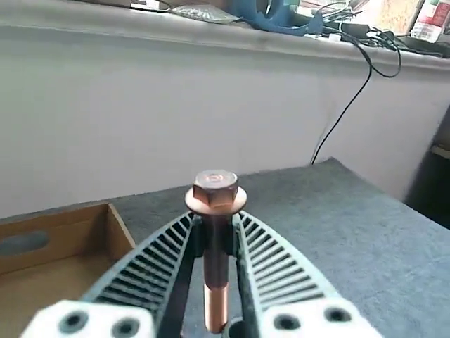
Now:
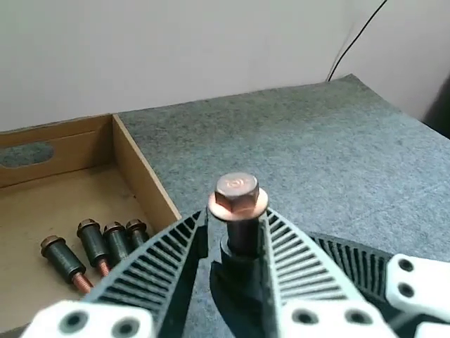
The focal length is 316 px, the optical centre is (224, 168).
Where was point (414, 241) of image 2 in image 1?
[405, 329]
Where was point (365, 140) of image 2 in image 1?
[350, 222]
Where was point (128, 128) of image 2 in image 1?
[121, 213]
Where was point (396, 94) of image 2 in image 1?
[377, 173]
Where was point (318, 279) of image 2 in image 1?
on the gripper
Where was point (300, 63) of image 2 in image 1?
[285, 148]
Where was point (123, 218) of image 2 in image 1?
hidden
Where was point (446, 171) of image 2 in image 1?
[431, 252]
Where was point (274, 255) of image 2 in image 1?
on the gripper
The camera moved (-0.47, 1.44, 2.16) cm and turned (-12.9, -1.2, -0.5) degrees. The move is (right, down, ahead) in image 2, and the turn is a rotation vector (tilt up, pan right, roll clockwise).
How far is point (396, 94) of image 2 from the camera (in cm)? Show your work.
Match in image 1: (377, 173)
Lens distortion: small
Corrected for the turn = (377, 173) rotated by (12.9, 1.2, 0.5) degrees = (389, 102)
Shift in y = 102 - 94 = 8 px, too small to triangulate
Depth by eye ≈ 78.6 cm
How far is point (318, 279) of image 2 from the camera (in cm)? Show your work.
Match in image 1: it moves with the camera, so can't triangulate
Depth by eye ≈ 8.5 cm
